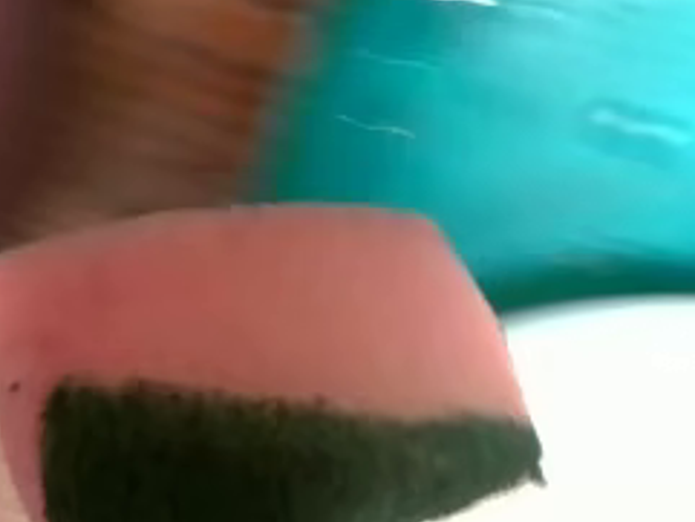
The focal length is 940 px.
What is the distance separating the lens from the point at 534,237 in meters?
0.166

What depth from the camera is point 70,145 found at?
16.2 centimetres

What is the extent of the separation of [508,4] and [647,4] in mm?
21

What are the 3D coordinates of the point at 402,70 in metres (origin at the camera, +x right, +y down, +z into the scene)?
(0.008, -0.031, 0.158)

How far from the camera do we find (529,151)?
0.162m

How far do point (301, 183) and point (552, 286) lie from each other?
0.153ft

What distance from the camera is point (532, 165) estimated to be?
0.162 metres

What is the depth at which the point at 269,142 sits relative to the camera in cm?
16.2

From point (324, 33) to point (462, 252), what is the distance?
44mm

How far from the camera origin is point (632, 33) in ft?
0.511

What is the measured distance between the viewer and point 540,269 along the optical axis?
16.8 cm

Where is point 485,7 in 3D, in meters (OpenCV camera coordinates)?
(0.021, -0.040, 0.154)

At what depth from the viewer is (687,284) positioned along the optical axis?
0.553 ft

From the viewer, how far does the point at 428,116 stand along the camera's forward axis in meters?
0.160

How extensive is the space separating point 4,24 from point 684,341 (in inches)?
4.99

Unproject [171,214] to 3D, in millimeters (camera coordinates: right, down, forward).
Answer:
(-32, -8, 166)
